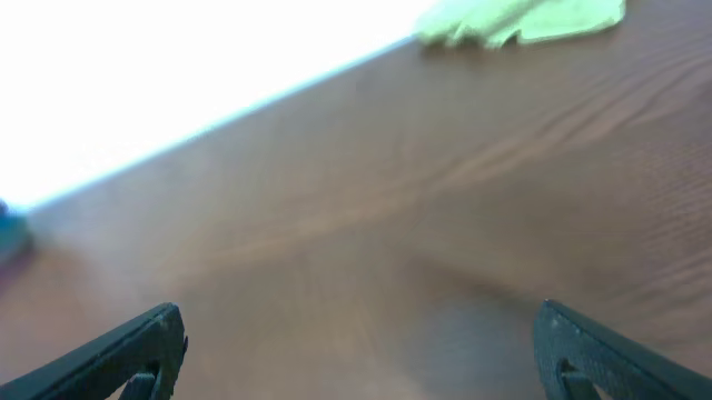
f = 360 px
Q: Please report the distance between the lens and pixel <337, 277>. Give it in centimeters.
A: The depth is 30.9 cm.
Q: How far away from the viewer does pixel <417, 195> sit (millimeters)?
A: It's roughly 339 mm from the lens.
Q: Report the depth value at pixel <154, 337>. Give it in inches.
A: Estimated at 3.2 in.
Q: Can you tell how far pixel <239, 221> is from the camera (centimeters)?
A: Estimated at 41.3 cm.
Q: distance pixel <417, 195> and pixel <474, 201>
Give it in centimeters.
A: Close to 5.3 cm.
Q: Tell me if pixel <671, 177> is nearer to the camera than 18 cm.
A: nope
